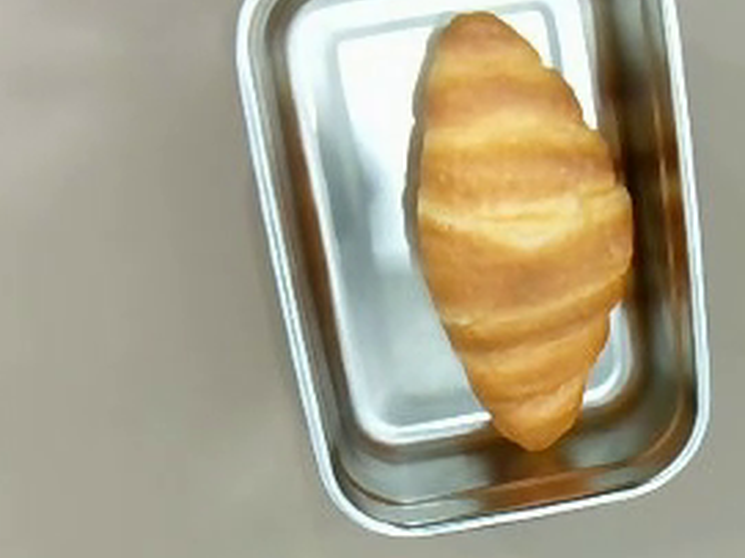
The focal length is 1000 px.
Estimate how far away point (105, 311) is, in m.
0.343
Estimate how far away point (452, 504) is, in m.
0.335
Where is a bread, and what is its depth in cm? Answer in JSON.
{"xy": [520, 204], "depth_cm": 29.3}
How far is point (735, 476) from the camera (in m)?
0.384
